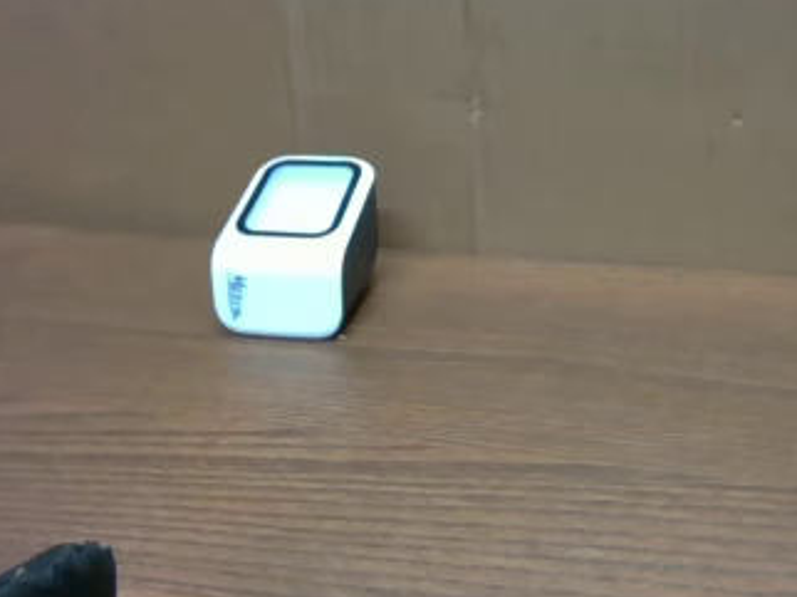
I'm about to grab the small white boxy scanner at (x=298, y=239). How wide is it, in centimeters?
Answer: About 11.1 centimeters
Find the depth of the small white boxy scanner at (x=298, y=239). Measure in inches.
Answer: About 20.5 inches
